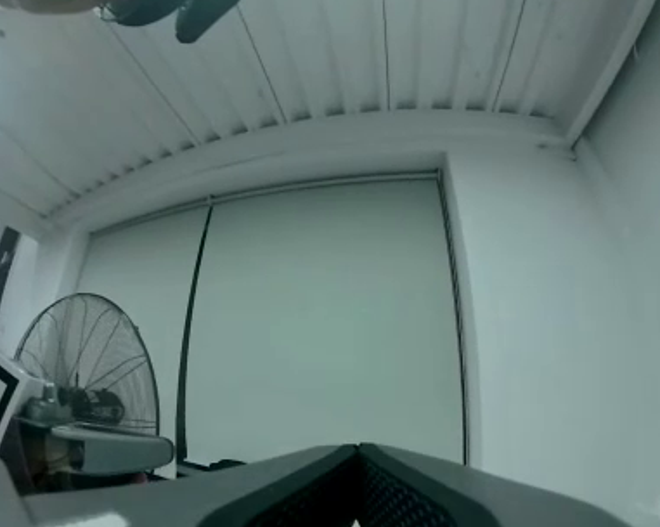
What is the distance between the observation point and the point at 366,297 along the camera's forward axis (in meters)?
1.50

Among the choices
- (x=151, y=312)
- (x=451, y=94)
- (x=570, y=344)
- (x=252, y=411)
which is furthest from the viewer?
(x=151, y=312)

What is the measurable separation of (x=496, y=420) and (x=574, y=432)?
0.44m

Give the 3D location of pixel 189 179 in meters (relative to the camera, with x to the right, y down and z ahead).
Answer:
(-1.103, -0.688, 1.989)

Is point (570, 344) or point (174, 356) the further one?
point (174, 356)

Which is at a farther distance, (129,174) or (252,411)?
(129,174)

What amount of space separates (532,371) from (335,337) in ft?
3.44

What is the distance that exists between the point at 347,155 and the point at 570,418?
1992mm

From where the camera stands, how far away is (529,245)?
122.5 centimetres

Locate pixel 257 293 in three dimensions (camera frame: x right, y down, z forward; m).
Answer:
(-0.469, 0.186, 1.662)

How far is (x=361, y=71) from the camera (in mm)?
1513

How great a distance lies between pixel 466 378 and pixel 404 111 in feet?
5.79

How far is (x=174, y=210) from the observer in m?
2.21

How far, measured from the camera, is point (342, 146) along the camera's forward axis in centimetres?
173.1

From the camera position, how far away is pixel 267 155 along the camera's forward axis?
72.71 inches

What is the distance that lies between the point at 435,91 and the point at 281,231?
140.2 centimetres

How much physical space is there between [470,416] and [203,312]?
1.76 m

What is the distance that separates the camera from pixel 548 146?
1489mm

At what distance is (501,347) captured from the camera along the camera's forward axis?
1035mm

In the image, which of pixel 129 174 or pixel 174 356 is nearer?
pixel 174 356

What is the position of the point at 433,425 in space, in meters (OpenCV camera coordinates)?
(0.531, 0.820, 1.109)

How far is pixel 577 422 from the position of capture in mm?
776

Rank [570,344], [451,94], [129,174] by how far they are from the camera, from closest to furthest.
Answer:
[570,344] → [451,94] → [129,174]
